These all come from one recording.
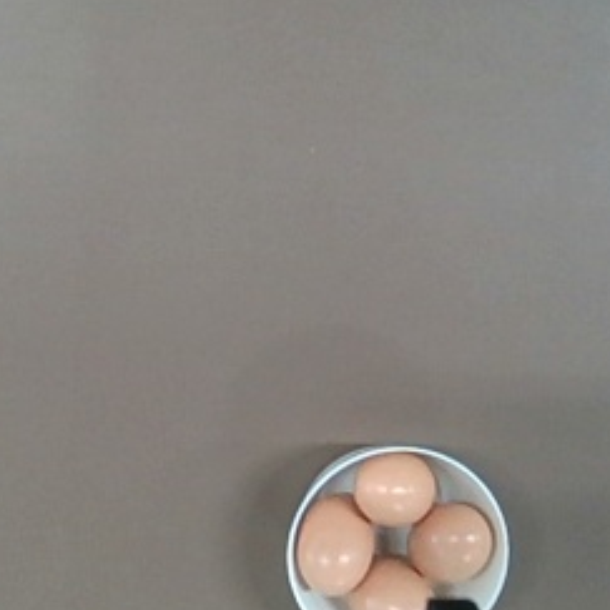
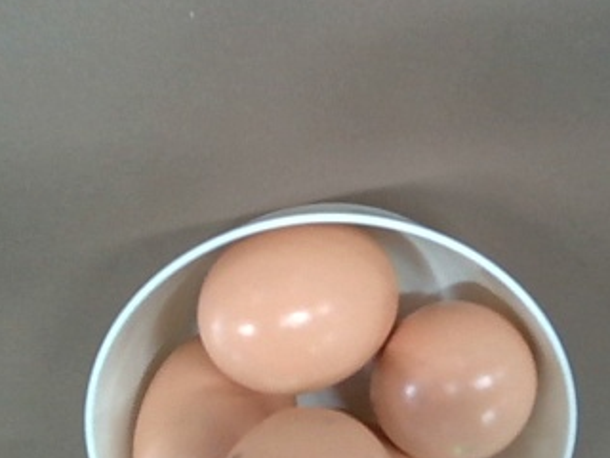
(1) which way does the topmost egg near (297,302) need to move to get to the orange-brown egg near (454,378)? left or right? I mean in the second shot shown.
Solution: Right.
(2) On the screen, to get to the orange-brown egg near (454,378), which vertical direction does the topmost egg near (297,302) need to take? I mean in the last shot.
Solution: Down.
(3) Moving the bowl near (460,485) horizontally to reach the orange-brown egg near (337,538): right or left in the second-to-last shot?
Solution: Left.
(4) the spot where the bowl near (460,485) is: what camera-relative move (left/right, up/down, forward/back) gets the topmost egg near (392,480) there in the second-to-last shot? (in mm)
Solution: 41 millimetres right, 7 millimetres down, 20 millimetres forward.
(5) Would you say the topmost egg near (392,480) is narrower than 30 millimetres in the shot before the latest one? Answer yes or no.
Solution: No.
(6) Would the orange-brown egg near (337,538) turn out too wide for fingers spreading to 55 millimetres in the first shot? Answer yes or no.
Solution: No.
